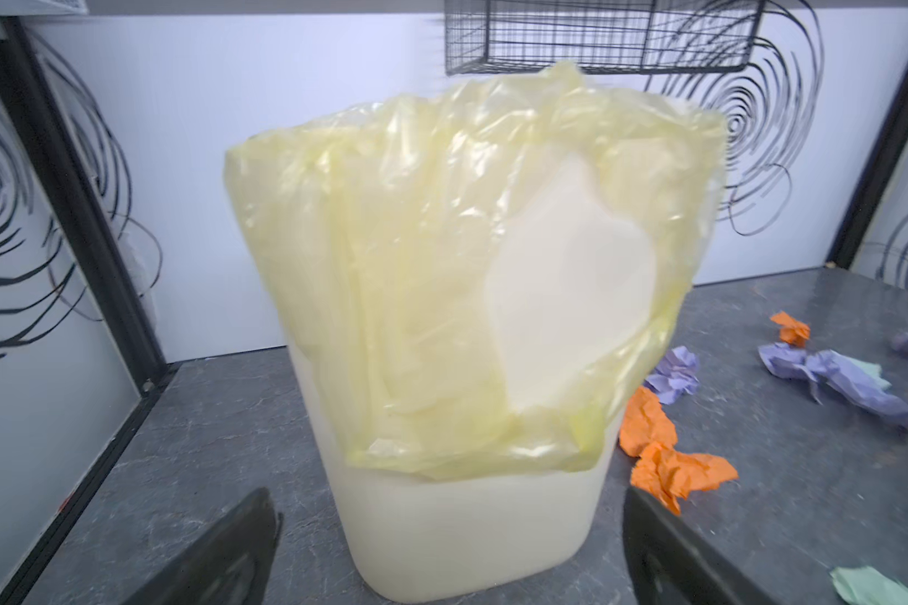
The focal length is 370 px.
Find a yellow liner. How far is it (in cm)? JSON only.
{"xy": [411, 271], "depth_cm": 13.1}
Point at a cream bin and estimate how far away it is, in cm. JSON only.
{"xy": [469, 530], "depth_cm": 20.7}
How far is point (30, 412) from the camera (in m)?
0.356
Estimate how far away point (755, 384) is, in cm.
42.2
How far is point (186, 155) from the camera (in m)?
0.455
